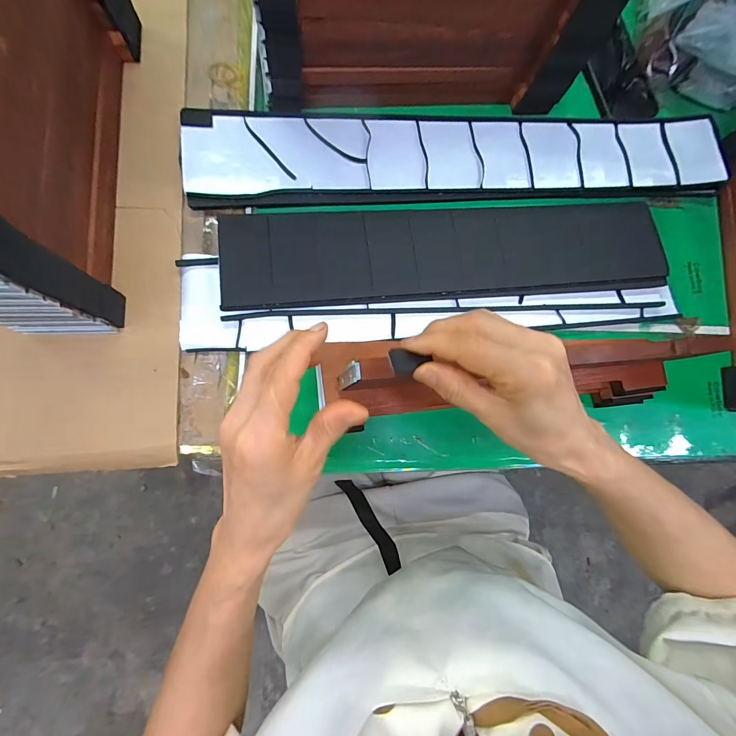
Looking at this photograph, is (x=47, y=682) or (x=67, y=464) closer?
(x=67, y=464)

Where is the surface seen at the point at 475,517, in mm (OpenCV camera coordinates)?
(133, 185, 447)

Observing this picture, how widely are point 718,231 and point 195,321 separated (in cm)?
63.7

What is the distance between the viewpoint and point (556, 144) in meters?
0.440

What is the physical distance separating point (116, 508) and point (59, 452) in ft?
2.455

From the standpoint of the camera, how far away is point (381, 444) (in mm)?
367

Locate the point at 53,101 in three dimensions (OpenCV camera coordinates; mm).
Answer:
(-247, -209, 283)

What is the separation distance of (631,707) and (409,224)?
389 mm

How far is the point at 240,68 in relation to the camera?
411 mm

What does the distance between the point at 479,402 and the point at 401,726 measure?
0.158 meters

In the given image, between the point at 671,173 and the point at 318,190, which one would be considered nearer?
the point at 318,190

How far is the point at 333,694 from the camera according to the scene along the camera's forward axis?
0.641 ft

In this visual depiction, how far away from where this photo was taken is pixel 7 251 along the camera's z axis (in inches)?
8.70

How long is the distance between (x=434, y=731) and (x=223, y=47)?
2.033 ft

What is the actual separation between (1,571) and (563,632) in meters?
1.266

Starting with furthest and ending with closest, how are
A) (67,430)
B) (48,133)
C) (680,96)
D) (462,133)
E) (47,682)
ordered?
1. (47,682)
2. (680,96)
3. (462,133)
4. (67,430)
5. (48,133)

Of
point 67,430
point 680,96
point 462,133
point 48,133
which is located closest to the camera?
point 48,133

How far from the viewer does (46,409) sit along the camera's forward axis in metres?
0.328

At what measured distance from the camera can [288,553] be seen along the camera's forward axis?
1.410ft

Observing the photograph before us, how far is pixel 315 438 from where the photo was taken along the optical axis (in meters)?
0.208

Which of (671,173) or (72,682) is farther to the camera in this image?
(72,682)

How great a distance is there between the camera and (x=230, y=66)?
0.412 meters

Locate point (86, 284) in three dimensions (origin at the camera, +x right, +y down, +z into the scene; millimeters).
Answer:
(-231, -68, 296)
